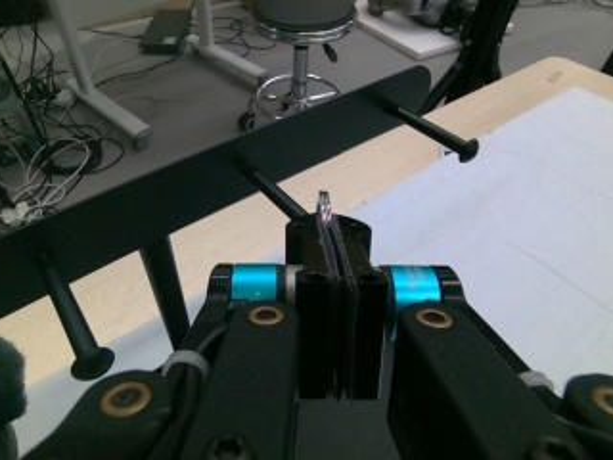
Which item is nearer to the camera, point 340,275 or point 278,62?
point 340,275

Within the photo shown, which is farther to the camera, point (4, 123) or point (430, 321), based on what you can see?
point (4, 123)

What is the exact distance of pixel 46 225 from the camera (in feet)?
0.339

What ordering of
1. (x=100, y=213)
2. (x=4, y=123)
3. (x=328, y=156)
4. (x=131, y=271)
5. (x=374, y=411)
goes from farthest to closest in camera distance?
1. (x=4, y=123)
2. (x=131, y=271)
3. (x=374, y=411)
4. (x=328, y=156)
5. (x=100, y=213)

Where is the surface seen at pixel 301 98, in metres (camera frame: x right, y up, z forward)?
(-0.020, 0.477, 1.511)

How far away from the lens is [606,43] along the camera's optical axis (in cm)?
241.3

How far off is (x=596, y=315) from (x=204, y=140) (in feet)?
4.549

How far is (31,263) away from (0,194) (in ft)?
4.448

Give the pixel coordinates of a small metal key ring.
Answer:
(322, 204)

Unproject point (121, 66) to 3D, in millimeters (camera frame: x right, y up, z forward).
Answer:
(-849, 752, 1854)

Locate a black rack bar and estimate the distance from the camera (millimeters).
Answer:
[167, 213], 128 millimeters

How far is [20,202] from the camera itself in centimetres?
122.4

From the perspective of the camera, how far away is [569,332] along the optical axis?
1.049 ft

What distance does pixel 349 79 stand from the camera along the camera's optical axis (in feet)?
6.345

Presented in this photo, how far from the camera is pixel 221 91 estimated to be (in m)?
1.752

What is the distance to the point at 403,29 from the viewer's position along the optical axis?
7.400 ft

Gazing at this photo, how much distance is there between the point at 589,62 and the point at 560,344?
2499 mm

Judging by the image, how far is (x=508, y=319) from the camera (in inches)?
12.72

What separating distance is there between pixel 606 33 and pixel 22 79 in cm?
310.3
